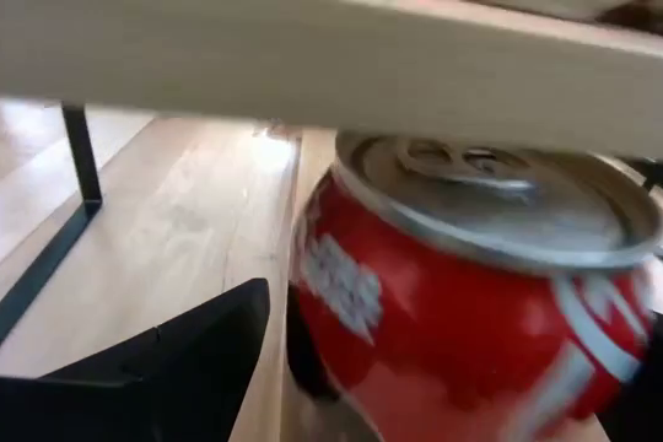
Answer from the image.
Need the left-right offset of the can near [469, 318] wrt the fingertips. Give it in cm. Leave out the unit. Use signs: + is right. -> 0.3
